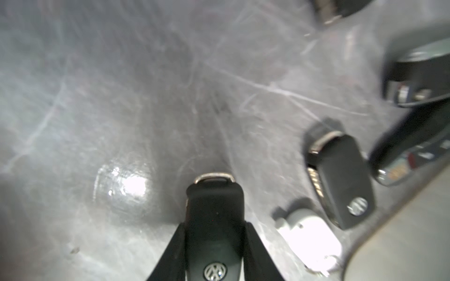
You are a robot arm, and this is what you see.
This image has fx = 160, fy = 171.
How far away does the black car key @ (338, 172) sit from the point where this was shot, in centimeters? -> Somewhere near 9.9 cm.
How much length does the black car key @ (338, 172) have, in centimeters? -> It's about 6.4 cm long.
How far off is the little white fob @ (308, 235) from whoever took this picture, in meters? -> I'd estimate 0.108 m.
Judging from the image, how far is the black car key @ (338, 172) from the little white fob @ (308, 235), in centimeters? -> ~4.6 cm
